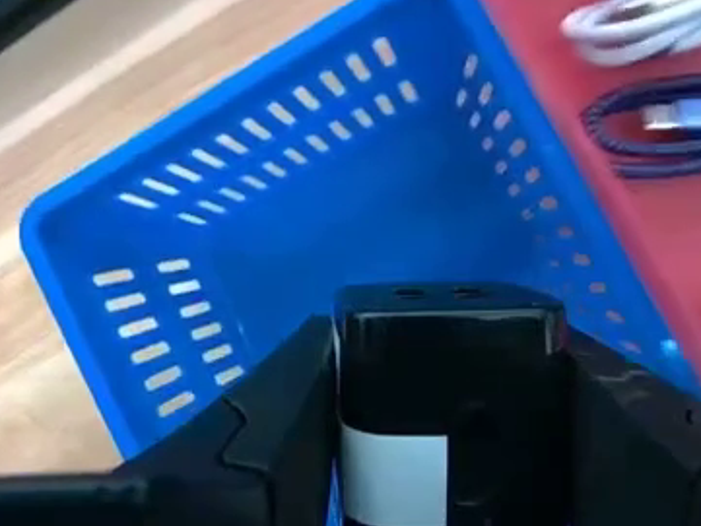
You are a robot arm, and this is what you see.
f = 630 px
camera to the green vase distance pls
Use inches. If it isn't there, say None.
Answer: None
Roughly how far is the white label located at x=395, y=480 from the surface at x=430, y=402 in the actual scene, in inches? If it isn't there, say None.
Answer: 0.4 in
